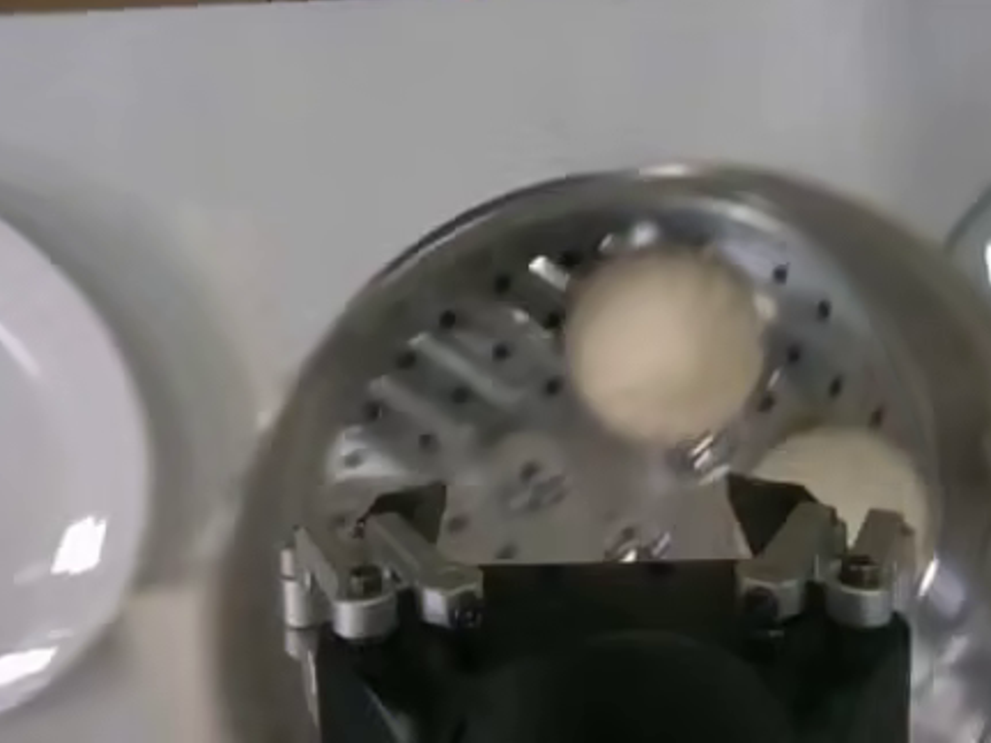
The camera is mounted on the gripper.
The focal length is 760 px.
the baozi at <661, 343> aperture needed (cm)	7
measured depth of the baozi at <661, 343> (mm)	259
